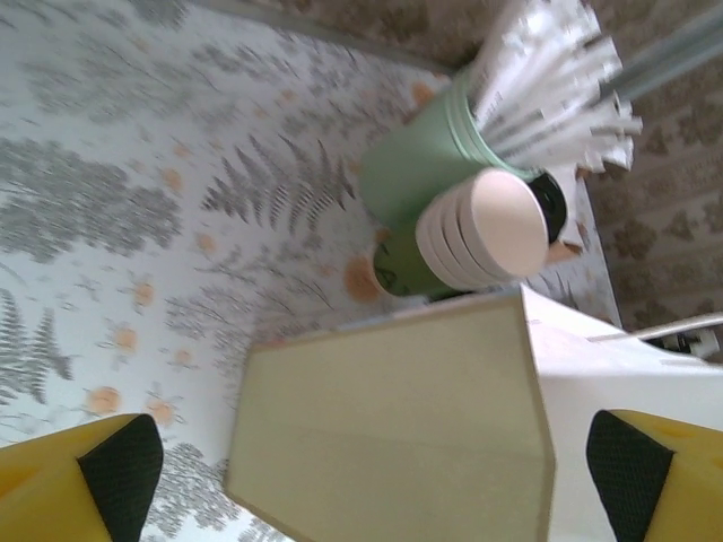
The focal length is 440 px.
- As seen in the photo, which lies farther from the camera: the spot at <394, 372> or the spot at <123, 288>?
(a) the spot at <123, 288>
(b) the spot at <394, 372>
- a
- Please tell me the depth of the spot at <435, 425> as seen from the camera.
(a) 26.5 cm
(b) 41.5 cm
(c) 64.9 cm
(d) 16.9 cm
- d
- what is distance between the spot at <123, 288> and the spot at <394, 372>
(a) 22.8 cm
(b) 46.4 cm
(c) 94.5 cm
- a
